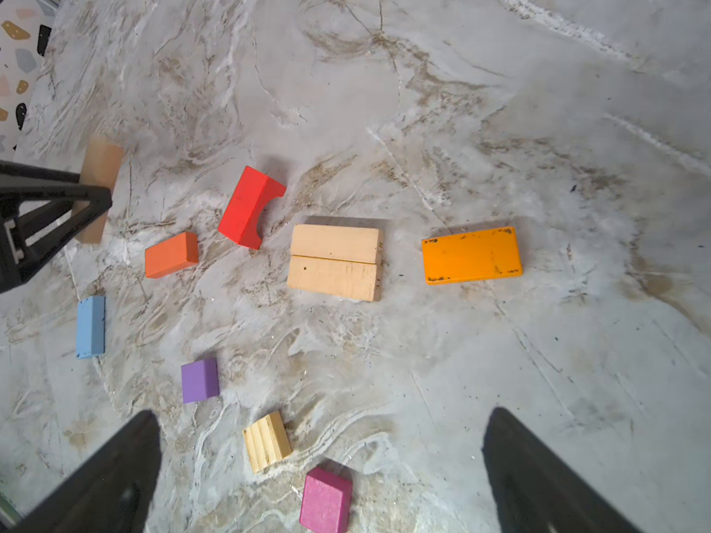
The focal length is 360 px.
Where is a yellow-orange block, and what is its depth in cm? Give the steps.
Pixel: (478, 256)
Edge pixels: (469, 233), (474, 280)
Span in the image = √((474 - 469)² + (280 - 233)²) = 47 px
True span ≈ 2.8 cm
Depth = focal length × true span / span in the image = 360 × 2.8 / 47 = 21.4 cm
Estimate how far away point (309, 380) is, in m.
0.280
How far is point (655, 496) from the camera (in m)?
0.181
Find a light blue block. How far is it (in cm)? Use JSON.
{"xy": [93, 307], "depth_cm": 40.3}
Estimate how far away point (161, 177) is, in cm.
41.6
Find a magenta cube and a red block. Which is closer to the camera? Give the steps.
Magenta cube: pixel (328, 489), depth ≈ 24.1 cm
Red block: pixel (257, 189), depth ≈ 30.6 cm
Compare the depths: 24.1 < 30.6
Closer to the camera: magenta cube
